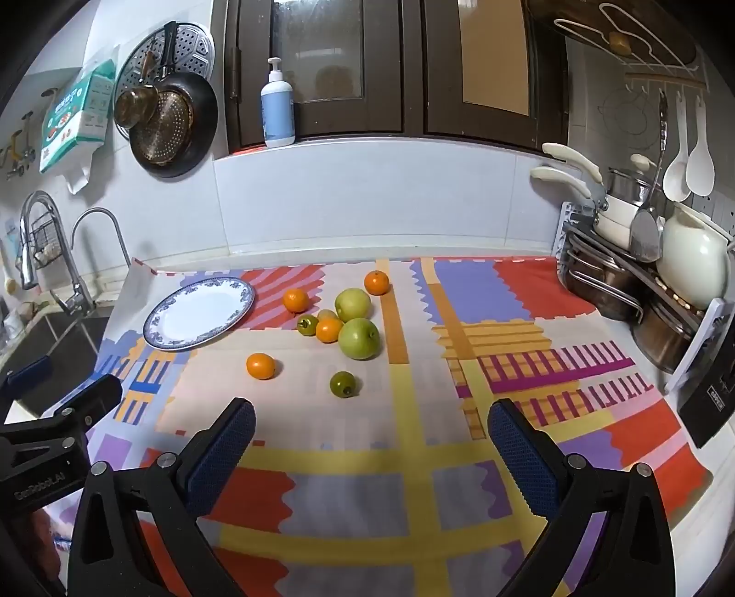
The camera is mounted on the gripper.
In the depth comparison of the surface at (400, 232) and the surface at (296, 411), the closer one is the surface at (296, 411).
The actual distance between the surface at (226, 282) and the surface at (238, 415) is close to 0.48 m.
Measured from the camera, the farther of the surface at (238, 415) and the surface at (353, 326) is the surface at (353, 326).
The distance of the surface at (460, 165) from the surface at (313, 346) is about 0.41 m.
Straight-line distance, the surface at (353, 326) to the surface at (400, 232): 0.28 m.
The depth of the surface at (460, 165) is 0.45 m.
